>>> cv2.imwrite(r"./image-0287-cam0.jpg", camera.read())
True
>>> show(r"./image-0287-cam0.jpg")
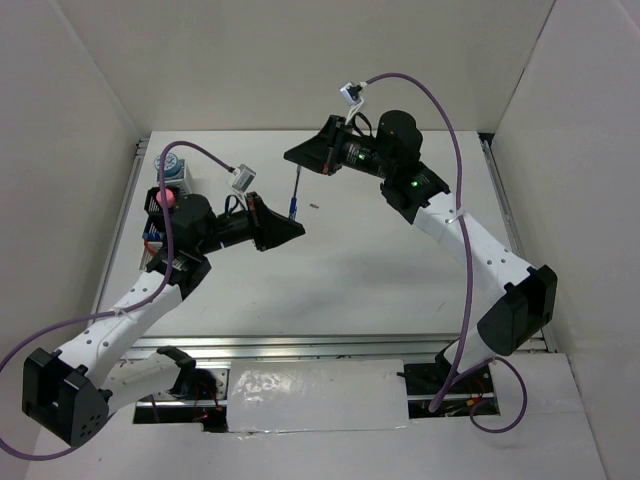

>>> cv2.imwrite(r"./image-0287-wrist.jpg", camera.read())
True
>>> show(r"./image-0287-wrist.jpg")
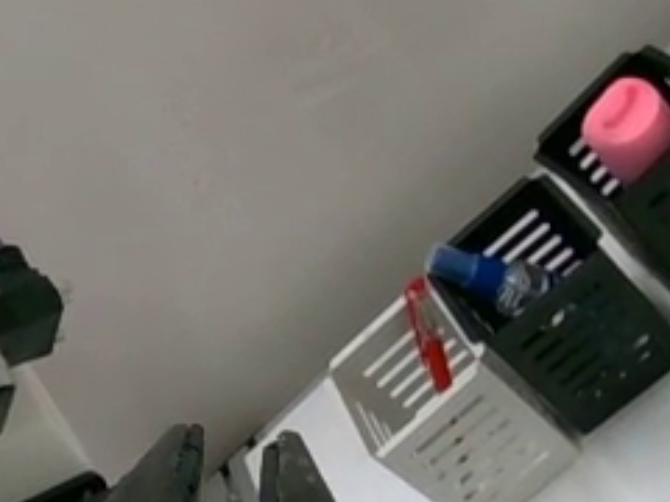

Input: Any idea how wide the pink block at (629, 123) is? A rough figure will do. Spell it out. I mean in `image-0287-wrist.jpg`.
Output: Forty millimetres.
